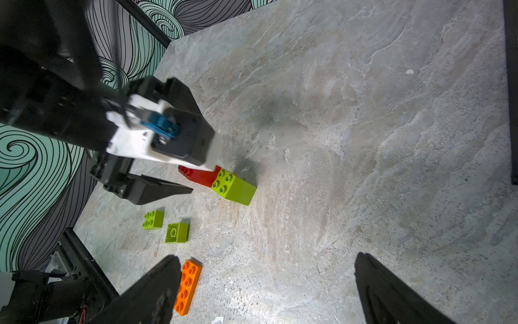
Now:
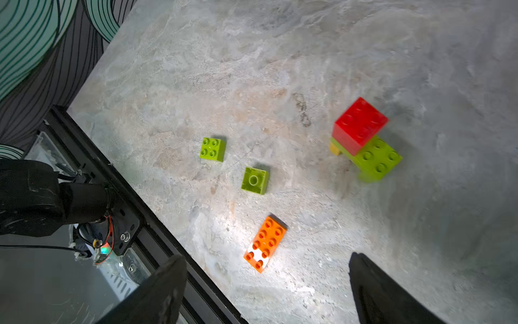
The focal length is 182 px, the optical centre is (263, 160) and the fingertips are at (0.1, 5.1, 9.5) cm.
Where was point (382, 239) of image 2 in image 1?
[263, 247]
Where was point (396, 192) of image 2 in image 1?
[267, 204]
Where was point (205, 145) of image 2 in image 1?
[146, 218]
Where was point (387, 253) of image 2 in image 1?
[268, 258]
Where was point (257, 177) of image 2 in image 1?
[175, 229]
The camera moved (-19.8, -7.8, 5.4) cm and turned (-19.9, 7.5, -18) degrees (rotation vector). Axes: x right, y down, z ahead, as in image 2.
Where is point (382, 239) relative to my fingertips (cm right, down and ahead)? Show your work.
In image 1: (263, 247)
Lens distortion: small
With the camera's turn undone = (263, 247) rotated by (19.9, -7.5, 18) degrees = (225, 172)
Shift in x = 225 - 382 = -157 px
Pixels from centre = 225 - 263 = -38 px
Depth = (focal length * move right - pixels from centre * move ahead) / shift = (182 * (-19.8) - (-38) * 5.4) / (-157) = (-3603.6 - (-205.2)) / (-157) = -3398.4 / (-157) = 21.6 cm
Right of the camera: about 14.0 cm
Down from the camera: about 8.8 cm
From the fingertips = (right, down, depth) - fingertips = (14.0, 8.8, 21.6) - (0.1, 5.1, 9.5) = (13.9, 3.7, 12.1) cm
Between the fingers? no
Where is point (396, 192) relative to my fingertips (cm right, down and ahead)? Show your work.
In image 1: (267, 204)
Lens distortion: small
With the camera's turn undone = (267, 204) rotated by (19.9, -7.5, 18) degrees = (240, 136)
Shift in x = 240 - 396 = -156 px
Pixels from centre = 240 - 263 = -23 px
Depth = (focal length * move right - pixels from centre * move ahead) / shift = (182 * (-19.8) - (-23) * 5.4) / (-156) = (-3603.6 - (-124.2)) / (-156) = -3479.4 / (-156) = 22.3 cm
Right of the camera: about 16.3 cm
Down from the camera: about 3.7 cm
From the fingertips = (right, down, depth) - fingertips = (16.3, 3.7, 22.3) - (0.1, 5.1, 9.5) = (16.2, -1.4, 12.8) cm
Between the fingers? no
